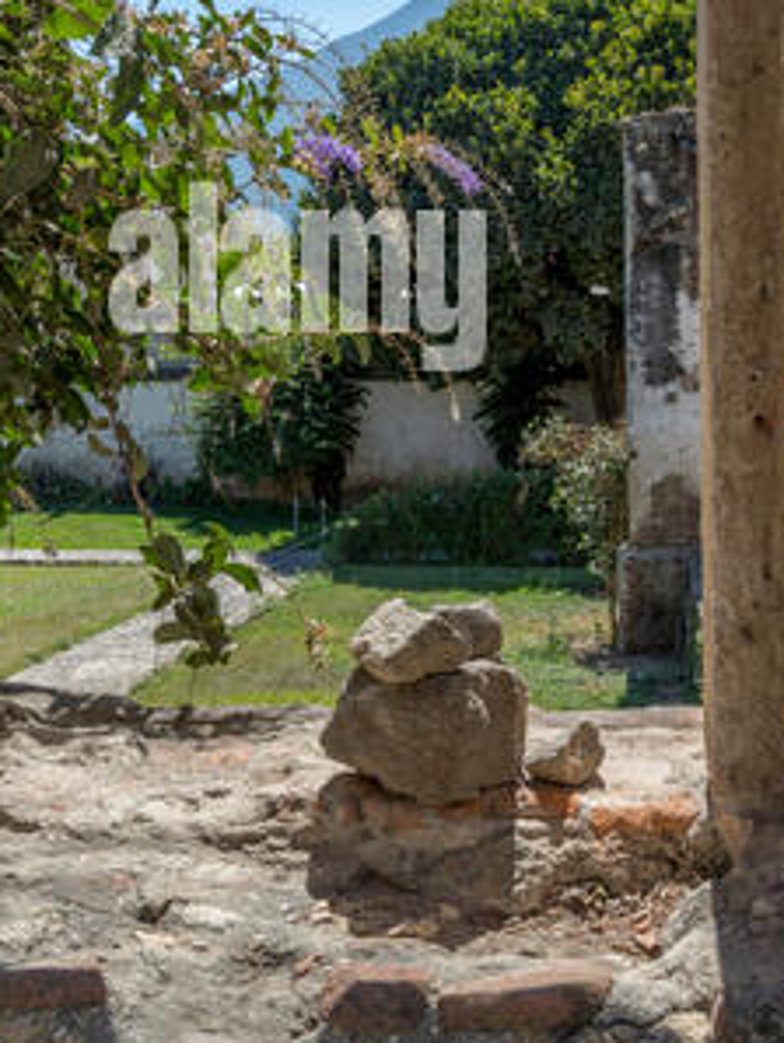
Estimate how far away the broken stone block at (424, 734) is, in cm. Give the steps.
Endpoints: (321, 732), (527, 732)
Real span ≈ 30.9 cm
Span in pixels = 527 − 321 = 206 px
Focal length ≈ 1380 px
Distance from the camera = focal length × real span ÷ span in pixels = 1380 × 30.9 ÷ 206 = 207.0 cm
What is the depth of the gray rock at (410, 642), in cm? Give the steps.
Endpoints: (351, 643), (470, 643)
Real span ≈ 18.2 cm
Span in pixels = 470 − 351 = 119 px
Distance from the camera = focal length × real span ÷ span in pixels = 1380 × 18.2 ÷ 119 = 211.1 cm
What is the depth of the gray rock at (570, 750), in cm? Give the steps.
Endpoints: (525, 754), (605, 753)
Real span ≈ 12.1 cm
Span in pixels = √((605 − 525)² + (754 − 753)²) = 80 px
Distance from the camera = focal length × real span ÷ span in pixels = 1380 × 12.1 ÷ 80 = 208.7 cm
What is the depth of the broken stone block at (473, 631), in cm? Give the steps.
Endpoints: (456, 603), (496, 660)
Real span ≈ 11.4 cm
Span in pixels = √((496 − 456)² + (660 − 603)²) = 70 px
Distance from the camera = focal length × real span ÷ span in pixels = 1380 × 11.4 ÷ 70 = 224.7 cm
